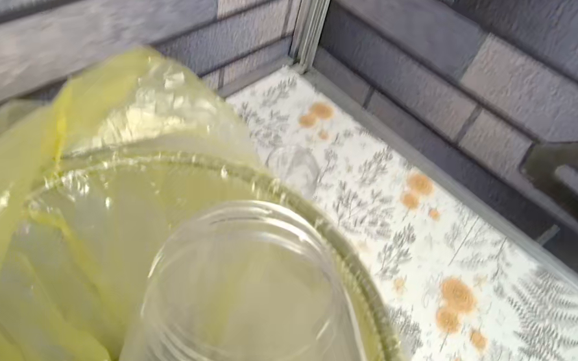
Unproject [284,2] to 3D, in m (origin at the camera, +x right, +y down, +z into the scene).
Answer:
(-0.013, -0.289, 0.771)

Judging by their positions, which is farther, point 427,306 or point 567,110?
point 567,110

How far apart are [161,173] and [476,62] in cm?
56.7

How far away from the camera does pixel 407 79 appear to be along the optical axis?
77.6cm

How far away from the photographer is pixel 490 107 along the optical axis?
70.2cm

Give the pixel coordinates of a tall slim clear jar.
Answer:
(246,330)

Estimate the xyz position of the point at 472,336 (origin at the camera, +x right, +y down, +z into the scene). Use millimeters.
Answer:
(217, 177, 557)

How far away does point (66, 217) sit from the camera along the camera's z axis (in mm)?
233

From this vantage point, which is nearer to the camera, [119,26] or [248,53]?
[119,26]

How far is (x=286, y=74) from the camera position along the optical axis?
2.629 feet

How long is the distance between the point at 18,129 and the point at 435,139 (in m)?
0.72

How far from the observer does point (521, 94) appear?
0.66m

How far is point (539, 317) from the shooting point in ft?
1.96

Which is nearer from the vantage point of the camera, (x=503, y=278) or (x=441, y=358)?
(x=441, y=358)

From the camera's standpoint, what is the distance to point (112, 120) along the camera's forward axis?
22.0cm

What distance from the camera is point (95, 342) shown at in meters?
0.30

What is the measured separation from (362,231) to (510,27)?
0.32 metres

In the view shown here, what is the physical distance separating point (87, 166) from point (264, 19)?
59.2cm
